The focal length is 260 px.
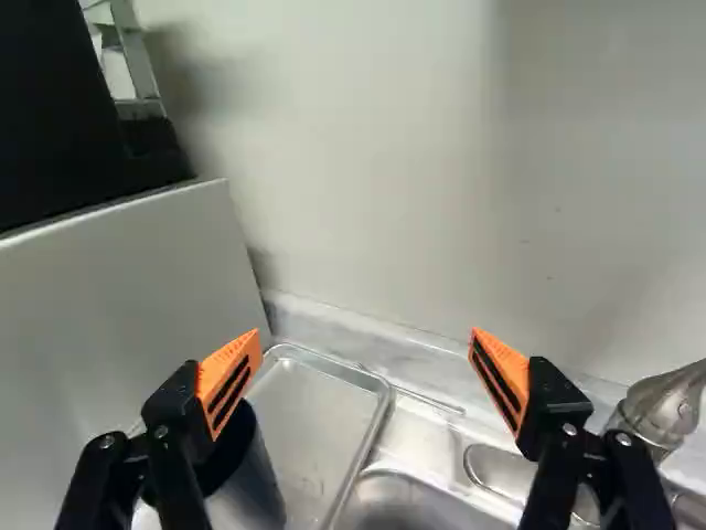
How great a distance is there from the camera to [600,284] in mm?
279

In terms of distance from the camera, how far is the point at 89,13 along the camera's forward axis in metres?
0.233

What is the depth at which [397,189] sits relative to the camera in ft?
1.059

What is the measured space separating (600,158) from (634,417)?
225 mm

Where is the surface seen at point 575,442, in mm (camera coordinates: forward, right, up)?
(99, 81, -64)

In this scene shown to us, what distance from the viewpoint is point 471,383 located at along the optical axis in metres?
0.385

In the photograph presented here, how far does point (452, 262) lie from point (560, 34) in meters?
0.226

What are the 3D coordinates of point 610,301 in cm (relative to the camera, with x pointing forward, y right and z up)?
(28.3, 26.9, -2.9)

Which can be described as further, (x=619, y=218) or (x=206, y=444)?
(x=619, y=218)

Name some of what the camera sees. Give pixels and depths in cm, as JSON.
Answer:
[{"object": "tray", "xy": [320, 411], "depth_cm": 40.4}, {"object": "cup", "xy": [252, 476], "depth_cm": 20.7}, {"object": "wall", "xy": [385, 166], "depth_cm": 31.6}]

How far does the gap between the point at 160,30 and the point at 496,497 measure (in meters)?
0.744

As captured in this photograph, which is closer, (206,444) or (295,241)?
(206,444)

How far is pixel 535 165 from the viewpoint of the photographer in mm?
254

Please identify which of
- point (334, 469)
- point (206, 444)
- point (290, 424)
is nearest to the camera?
point (206, 444)

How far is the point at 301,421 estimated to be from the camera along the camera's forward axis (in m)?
0.394

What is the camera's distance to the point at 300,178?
1.225 ft

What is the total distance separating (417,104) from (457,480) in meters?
0.436

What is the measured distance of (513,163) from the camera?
261 mm
